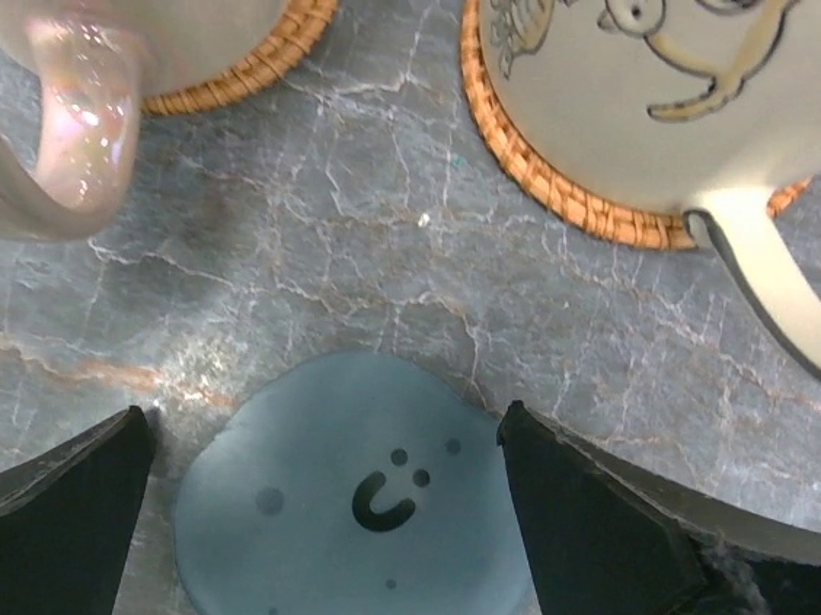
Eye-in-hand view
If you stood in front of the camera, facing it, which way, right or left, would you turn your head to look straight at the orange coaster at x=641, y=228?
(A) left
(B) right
(A)
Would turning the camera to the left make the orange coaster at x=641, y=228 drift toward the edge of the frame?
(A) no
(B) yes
(B)
